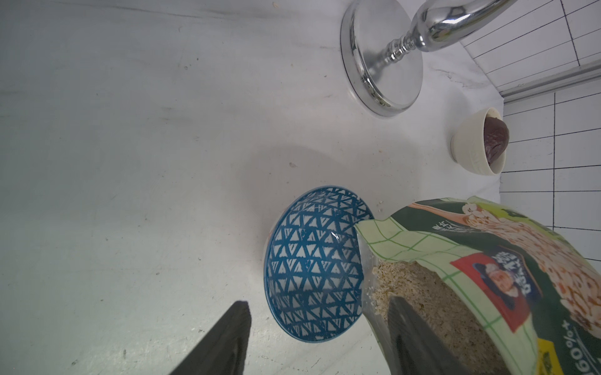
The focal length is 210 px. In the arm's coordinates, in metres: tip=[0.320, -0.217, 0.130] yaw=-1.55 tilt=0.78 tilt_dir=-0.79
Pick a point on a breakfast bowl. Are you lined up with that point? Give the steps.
Breakfast bowl: at (312, 266)
Going straight down, the gripper lands at: (234, 252)
Offset right in the image ≈ 0.075 m
Offset up in the image ≈ -0.021 m
Image right, in the arm's axes = (cos(yaw), sin(yaw)) = (cos(-1.55), sin(-1.55)) = (0.021, -1.000)
Image up, in the arm's axes = (-sin(yaw), cos(yaw)) = (1.000, 0.021)
Move = offset right × image right + offset up × image up = 0.075 × (0.021, -1.000) + (-0.021) × (1.000, 0.021) = (-0.019, -0.075) m
Target = tip + move = (0.320, -0.217) + (-0.019, -0.075) = (0.301, -0.292) m
Length of the move = √((-0.019)² + (-0.075)²) = 0.077 m
Lined up (within 0.02 m)? 0.077 ≥ 0.02, so no
